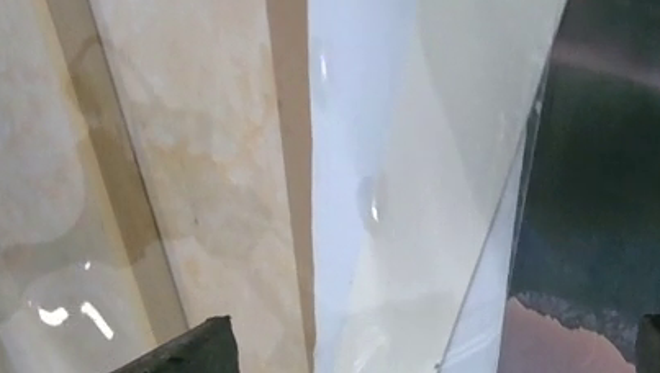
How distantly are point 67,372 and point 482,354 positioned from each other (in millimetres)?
371

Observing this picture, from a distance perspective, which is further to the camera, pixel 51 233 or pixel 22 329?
pixel 22 329

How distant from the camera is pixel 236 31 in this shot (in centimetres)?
23.0

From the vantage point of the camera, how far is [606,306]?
15.0 centimetres

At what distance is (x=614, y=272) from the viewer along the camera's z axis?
0.479 feet

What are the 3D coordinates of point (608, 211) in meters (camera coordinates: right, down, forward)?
(0.059, 0.005, 0.143)

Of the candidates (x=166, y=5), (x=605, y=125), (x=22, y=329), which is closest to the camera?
(x=605, y=125)

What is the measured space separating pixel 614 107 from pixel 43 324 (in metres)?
0.44

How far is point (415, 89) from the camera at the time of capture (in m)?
0.18

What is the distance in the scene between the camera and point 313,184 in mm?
219

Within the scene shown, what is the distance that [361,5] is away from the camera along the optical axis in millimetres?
181

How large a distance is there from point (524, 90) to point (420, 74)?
31 millimetres

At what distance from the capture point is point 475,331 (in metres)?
0.18

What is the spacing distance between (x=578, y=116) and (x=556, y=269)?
0.04 m

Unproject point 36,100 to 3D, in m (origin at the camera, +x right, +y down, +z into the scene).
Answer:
(-0.136, -0.040, 0.369)

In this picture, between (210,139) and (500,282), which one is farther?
(210,139)

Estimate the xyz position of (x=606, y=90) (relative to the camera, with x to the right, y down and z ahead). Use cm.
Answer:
(5.5, -1.9, 13.6)

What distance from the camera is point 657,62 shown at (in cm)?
12.6

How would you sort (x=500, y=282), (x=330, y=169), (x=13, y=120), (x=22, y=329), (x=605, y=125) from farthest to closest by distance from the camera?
(x=22, y=329) > (x=13, y=120) > (x=330, y=169) > (x=500, y=282) > (x=605, y=125)

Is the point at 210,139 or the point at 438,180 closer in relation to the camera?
the point at 438,180

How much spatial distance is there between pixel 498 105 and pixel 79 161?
0.818 ft

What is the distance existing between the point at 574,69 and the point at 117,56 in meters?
0.20

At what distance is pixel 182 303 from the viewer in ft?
1.06
